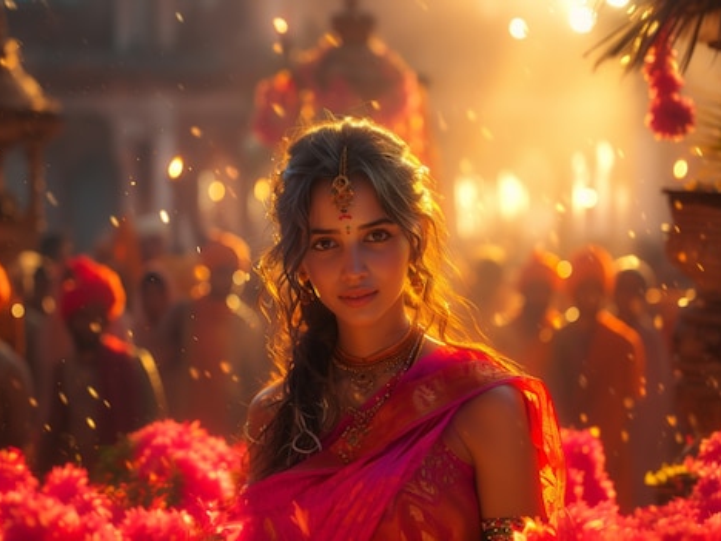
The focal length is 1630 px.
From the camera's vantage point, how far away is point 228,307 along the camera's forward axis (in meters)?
9.98

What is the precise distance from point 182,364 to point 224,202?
25675 millimetres

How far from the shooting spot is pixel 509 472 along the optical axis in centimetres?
359

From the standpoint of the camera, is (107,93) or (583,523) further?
(107,93)

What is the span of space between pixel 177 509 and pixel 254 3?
3359 centimetres

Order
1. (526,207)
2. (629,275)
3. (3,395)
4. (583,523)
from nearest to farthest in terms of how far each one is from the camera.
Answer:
(583,523), (3,395), (629,275), (526,207)

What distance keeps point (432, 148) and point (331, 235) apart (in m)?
8.36

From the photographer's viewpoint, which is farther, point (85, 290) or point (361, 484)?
point (85, 290)

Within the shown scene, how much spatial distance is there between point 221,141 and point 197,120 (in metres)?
0.72

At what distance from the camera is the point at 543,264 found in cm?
1021

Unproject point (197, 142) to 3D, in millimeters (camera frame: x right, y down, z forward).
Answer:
(-3519, -2768, 35347)

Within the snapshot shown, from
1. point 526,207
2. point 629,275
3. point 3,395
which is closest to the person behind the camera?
point 3,395

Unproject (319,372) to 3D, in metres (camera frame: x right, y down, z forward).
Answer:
(-0.10, 0.25, 3.98)

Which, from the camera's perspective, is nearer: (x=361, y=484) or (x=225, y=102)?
(x=361, y=484)

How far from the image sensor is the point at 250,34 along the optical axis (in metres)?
37.1

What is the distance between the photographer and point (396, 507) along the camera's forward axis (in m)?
3.63

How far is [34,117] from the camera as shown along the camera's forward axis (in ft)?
35.7

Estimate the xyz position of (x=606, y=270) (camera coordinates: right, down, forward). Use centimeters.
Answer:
(139, 0, 926)

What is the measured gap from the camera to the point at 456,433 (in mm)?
3681

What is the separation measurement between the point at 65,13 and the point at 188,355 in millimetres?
28184

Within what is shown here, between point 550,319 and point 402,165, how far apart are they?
6301 millimetres

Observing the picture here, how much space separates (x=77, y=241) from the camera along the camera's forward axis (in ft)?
113

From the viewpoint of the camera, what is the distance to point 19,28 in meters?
34.4
